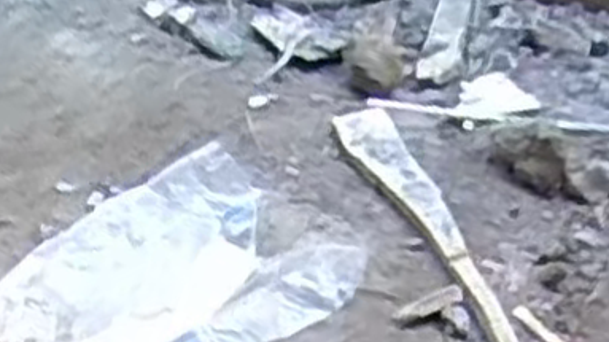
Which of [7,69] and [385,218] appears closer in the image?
[385,218]

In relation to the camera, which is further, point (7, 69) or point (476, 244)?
point (7, 69)

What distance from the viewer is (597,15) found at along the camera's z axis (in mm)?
1177

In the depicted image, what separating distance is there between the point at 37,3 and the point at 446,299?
571 mm

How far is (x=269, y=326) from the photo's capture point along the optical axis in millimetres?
803

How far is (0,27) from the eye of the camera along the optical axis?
1.122 metres

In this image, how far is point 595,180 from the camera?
953mm

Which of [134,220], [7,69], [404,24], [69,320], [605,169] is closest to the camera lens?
[69,320]

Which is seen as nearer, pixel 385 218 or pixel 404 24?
pixel 385 218

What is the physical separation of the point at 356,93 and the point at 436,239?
22.3 cm

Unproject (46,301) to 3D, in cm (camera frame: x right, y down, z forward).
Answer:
(-17.6, 8.9, 79.8)

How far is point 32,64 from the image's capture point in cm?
107.9

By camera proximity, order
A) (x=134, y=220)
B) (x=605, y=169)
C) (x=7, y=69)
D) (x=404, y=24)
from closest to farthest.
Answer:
(x=134, y=220) < (x=605, y=169) < (x=7, y=69) < (x=404, y=24)

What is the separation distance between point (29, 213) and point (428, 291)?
31.0 centimetres

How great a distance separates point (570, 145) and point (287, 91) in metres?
0.261

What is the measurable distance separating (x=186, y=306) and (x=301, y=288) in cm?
8.2

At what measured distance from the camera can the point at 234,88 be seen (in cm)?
106.2

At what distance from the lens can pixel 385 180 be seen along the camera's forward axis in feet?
3.098

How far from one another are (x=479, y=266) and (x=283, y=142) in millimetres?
220

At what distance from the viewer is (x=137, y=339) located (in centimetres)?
79.2

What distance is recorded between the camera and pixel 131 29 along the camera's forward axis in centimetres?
115.4

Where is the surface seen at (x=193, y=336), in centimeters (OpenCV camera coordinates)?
(-7.4, 11.0, 77.5)

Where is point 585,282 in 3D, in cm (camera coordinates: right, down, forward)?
(20.8, 8.2, 85.9)
